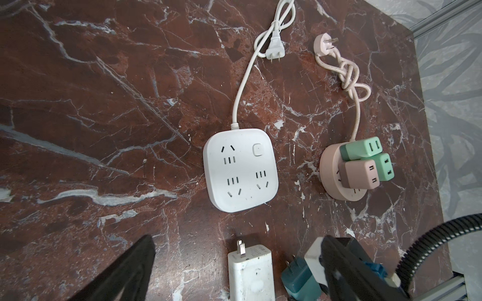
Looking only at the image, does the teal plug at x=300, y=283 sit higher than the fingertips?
no
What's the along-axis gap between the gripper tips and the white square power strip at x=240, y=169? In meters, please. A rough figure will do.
0.13 m
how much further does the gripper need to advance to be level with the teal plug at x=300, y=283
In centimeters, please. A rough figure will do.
6 cm
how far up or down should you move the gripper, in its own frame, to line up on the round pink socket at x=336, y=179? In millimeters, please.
down: 85 mm
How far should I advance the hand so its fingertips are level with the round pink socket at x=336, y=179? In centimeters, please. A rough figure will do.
17 cm
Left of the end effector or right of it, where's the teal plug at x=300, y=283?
right
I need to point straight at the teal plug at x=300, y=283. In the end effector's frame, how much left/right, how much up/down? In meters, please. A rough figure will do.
right: 0.08 m; down: 0.16 m
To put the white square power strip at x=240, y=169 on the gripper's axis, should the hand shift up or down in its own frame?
down
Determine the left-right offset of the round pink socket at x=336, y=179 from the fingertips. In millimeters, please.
right: 169 mm
